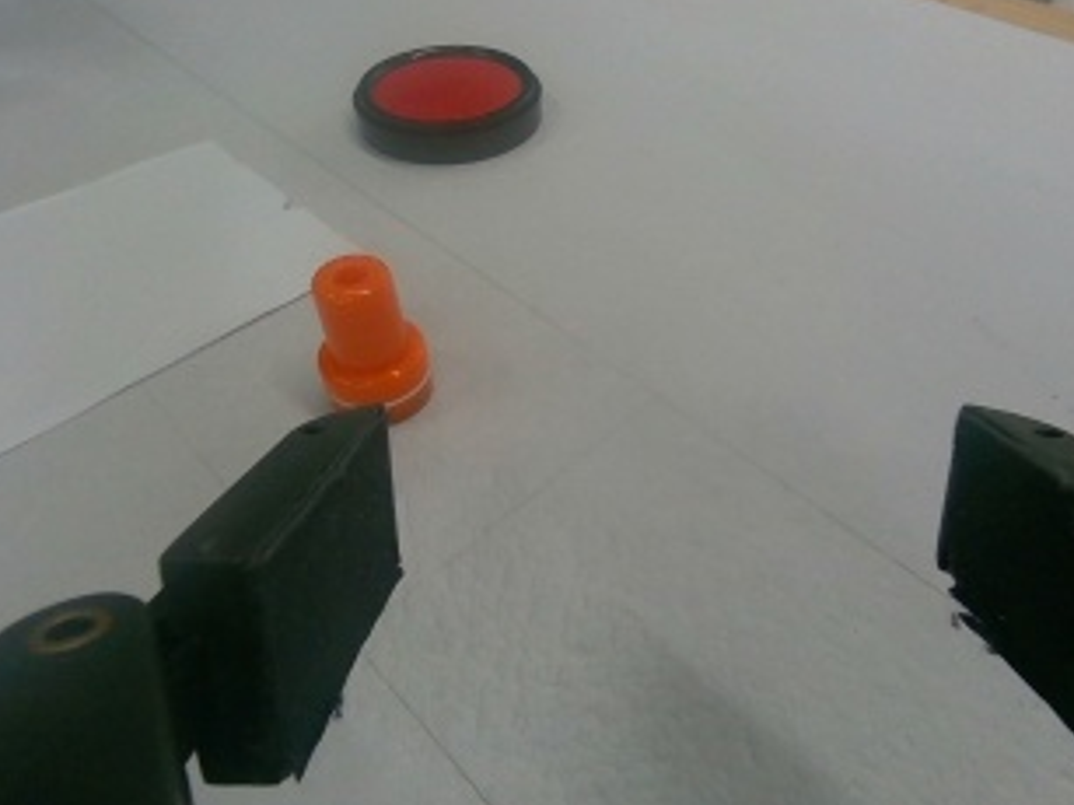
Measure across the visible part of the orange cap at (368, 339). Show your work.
Real size ≈ 2.3 cm
Opposite edges: (324, 345), (421, 332)
Apparent size = √((421 - 324)² + (345 - 332)²) = 98 px
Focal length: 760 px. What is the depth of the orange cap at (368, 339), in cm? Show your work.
Depth = focal length × real size / apparent size = 760 × 2.3 / 98 = 17.8 cm
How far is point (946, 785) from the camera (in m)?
0.135
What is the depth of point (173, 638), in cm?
6.5
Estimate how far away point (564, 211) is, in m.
0.250
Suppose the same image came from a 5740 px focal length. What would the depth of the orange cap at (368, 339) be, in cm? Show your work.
Depth = focal length × real size / apparent size = 5740 × 2.3 / 98 = 134.7 cm
